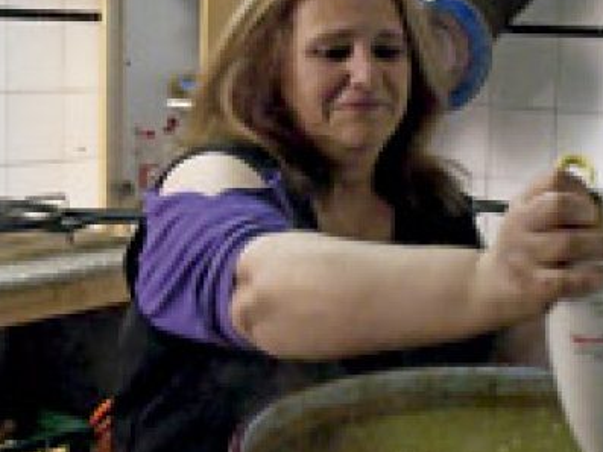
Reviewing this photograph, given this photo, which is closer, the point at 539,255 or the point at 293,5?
the point at 539,255

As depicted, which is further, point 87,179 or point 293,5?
point 87,179

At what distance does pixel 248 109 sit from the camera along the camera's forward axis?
4.55 feet

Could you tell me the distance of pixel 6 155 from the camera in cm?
326

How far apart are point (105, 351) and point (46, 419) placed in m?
0.43

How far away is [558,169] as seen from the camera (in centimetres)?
70

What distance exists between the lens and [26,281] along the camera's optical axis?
257 cm

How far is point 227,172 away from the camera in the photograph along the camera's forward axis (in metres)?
1.19

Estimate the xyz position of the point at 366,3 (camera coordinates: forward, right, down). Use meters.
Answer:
(1.36, 0.07, -0.25)

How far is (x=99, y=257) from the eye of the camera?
2.82m

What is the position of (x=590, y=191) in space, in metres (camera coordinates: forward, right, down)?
(0.68, 0.17, -0.02)

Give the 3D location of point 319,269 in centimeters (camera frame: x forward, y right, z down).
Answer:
(92, 1, 3)

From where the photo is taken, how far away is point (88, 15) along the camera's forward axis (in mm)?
3442

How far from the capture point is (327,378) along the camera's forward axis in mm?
1230

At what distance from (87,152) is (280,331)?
2.63m

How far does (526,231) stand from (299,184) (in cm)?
64

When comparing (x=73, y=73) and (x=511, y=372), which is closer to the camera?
(x=511, y=372)

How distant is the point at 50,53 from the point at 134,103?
0.28m

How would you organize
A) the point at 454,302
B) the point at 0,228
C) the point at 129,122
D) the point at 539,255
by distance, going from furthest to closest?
1. the point at 129,122
2. the point at 0,228
3. the point at 454,302
4. the point at 539,255

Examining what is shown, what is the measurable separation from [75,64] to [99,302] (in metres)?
0.92

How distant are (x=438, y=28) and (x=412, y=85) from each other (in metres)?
1.12

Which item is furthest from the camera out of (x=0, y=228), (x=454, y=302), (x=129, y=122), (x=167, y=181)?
(x=129, y=122)

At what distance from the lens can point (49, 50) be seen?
333 centimetres
